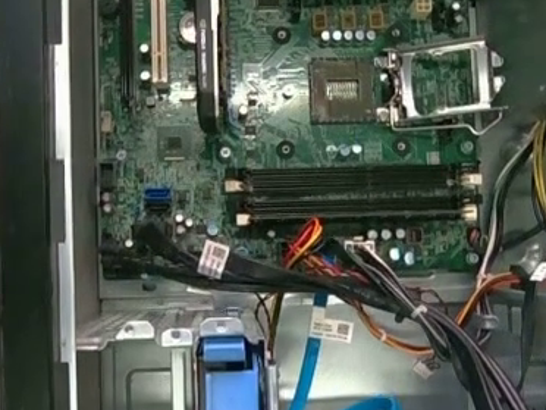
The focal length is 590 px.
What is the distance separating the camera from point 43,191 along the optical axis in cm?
21.0

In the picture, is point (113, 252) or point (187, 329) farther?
point (113, 252)

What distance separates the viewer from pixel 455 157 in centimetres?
38.7

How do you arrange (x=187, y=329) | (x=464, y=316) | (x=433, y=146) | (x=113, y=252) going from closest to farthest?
1. (x=187, y=329)
2. (x=113, y=252)
3. (x=464, y=316)
4. (x=433, y=146)

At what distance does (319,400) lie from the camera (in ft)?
1.26

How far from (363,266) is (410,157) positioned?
0.10m

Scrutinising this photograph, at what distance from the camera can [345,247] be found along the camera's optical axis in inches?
13.35

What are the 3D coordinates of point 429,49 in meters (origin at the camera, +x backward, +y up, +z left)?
(-0.378, 0.098, -0.098)

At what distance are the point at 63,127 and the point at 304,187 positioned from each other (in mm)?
181

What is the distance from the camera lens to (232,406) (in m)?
0.23

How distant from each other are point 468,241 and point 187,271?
0.19 m

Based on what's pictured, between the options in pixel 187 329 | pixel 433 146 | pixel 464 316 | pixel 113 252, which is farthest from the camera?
pixel 433 146

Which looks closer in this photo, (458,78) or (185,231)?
(185,231)

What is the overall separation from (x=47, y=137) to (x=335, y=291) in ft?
0.56

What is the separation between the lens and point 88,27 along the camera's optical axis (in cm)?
35.3

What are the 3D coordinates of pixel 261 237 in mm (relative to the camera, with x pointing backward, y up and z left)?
(-368, -21, 7)

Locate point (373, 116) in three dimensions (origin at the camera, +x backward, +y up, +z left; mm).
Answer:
(-383, 56, -64)

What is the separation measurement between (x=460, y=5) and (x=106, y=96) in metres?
0.24

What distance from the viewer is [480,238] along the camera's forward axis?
0.38 metres

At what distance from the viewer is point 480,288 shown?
0.36 metres

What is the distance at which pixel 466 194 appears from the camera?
371mm

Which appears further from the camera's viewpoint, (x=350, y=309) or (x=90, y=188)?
(x=350, y=309)

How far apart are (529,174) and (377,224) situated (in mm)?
112
